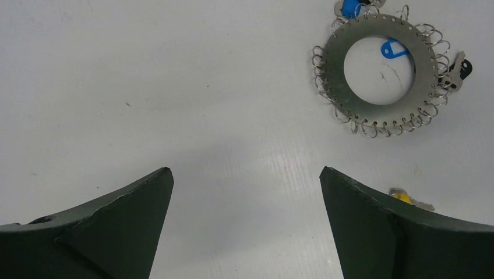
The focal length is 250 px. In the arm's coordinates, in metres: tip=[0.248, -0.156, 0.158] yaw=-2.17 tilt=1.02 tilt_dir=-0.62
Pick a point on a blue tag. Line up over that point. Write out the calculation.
Blue tag: at (386, 49)
Where the gripper would land: (245, 176)
Gap right in the picture ≈ 0.171 m
Gap up in the picture ≈ 0.153 m
Picture right, in the arm's axes = (cos(yaw), sin(yaw)) = (cos(-2.17), sin(-2.17)) = (-0.564, -0.826)
Picture up, in the arm's axes = (-sin(yaw), cos(yaw)) = (0.826, -0.564)
Move = gap right * picture right + gap up * picture up = 0.171 * (-0.564, -0.826) + 0.153 * (0.826, -0.564) = (0.030, -0.228) m
Goal = tip + move = (0.248, -0.156) + (0.030, -0.228) = (0.278, -0.384) m
Distance to move = sqrt(0.030^2 + (-0.228)^2) = 0.230 m
Lined up to begin with (within 0.02 m)? 0.230 >= 0.02, so no
